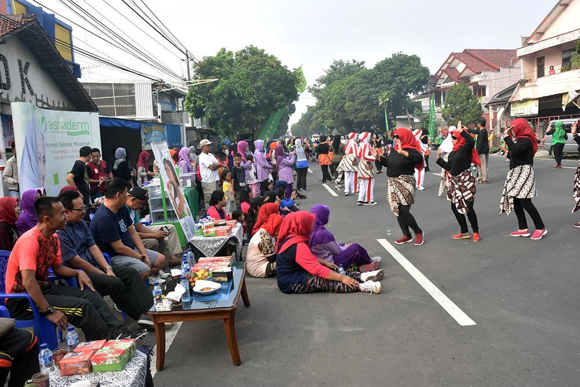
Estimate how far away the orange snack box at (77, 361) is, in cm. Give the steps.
Opposite edges: (61, 375), (96, 350)
True size ≈ 29.9 cm
Apparent size = √((96 − 61)² + (375 − 350)²) = 43 px
Focal length ≈ 430 px
Distance = focal length × true size / apparent size = 430 × 29.9 / 43 = 299.0 cm
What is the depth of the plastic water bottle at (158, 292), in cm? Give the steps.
Opposite edges: (155, 281), (159, 302)
True size ≈ 20.5 cm
Apparent size = √((159 − 155)² + (302 − 281)²) = 21 px
Distance = focal length × true size / apparent size = 430 × 20.5 / 21 = 419.8 cm
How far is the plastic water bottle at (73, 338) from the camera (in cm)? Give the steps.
Opposite edges: (69, 325), (73, 350)
True size ≈ 20.6 cm
Apparent size = √((73 − 69)² + (350 − 325)²) = 25 px
Distance = focal length × true size / apparent size = 430 × 20.6 / 25 = 354.3 cm
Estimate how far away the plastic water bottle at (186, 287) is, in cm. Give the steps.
Opposite edges: (183, 275), (186, 301)
True size ≈ 25.7 cm
Apparent size = √((186 − 183)² + (301 − 275)²) = 26 px
Distance = focal length × true size / apparent size = 430 × 25.7 / 26 = 425.0 cm
